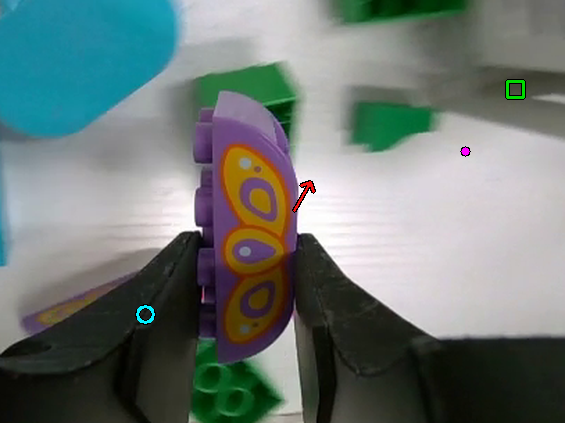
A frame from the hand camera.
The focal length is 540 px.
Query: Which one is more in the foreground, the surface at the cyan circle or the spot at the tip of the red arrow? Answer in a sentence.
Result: The surface at the cyan circle is closer.
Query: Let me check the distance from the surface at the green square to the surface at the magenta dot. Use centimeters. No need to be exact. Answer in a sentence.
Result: It's about 4 cm.
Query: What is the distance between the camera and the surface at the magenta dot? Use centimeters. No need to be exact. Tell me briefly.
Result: 25 cm from the camera.
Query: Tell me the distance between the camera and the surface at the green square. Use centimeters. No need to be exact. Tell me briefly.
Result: 23 cm from the camera.
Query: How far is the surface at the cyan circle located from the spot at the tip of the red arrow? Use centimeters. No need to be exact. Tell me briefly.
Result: About 15 cm apart.
